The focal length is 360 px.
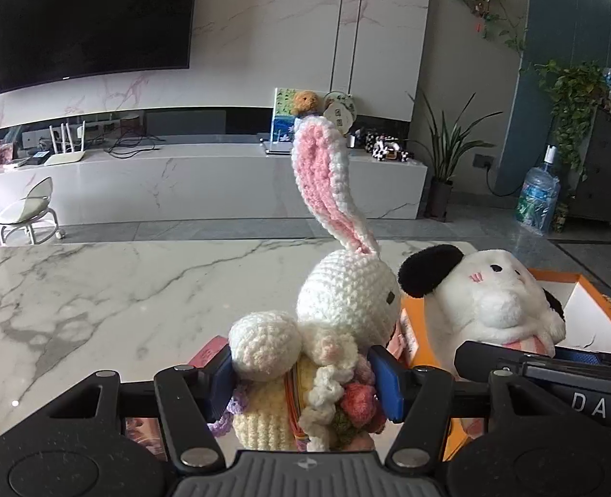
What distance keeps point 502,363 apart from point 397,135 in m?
1.952

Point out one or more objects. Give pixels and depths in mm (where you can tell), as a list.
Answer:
- box (594, 300): 390 mm
- picture card (142, 427): 270 mm
- pink wallet (209, 353)
- white crocheted bunny (342, 300): 137 mm
- marble table (63, 300): 437 mm

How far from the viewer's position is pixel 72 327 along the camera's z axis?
397mm

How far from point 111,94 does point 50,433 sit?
1.838 m

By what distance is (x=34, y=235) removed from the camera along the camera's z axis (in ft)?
3.917

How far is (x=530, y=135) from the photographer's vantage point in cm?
208.6

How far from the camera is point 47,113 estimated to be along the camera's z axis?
1393 millimetres

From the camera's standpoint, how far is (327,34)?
1562mm

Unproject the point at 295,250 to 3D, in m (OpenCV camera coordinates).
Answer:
(-0.018, 0.004, 0.632)

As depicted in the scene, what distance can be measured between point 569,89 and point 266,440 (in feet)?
8.819

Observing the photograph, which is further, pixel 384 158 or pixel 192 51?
pixel 384 158

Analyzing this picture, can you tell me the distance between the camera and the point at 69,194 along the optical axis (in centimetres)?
139.3

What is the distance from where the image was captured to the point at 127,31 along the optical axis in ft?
4.060

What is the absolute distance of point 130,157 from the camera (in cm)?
143.6

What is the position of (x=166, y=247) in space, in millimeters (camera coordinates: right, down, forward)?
(-242, -3, 599)

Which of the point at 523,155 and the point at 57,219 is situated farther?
the point at 523,155

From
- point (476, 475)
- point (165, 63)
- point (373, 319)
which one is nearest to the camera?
point (476, 475)

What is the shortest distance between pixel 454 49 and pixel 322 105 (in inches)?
35.29
